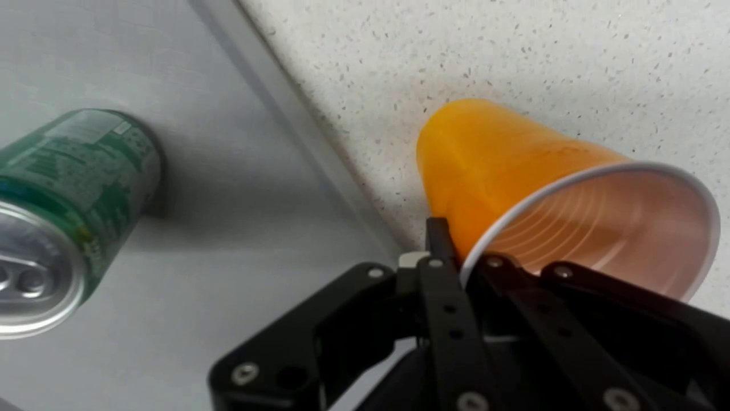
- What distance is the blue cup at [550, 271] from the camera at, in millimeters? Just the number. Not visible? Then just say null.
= null
- how far the orange cup at [479, 154] from the spot at pixel [656, 126]
(Unit: millimeters) Just the number. Not visible? Then just say null.
= 177
- depth of the spot at pixel [234, 341]
(Unit: millimeters) Just the number.
= 290
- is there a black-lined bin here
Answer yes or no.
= No
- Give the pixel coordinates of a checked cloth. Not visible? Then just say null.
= null
